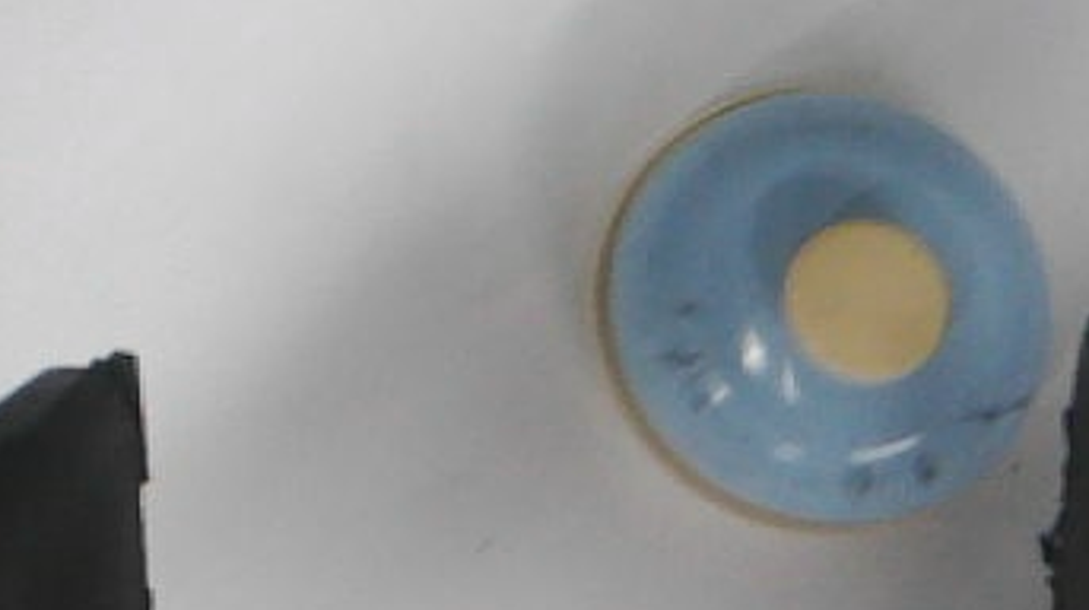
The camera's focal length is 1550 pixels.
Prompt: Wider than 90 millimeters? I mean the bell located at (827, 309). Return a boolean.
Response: false

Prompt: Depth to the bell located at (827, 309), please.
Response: Roughly 18.6 centimeters.

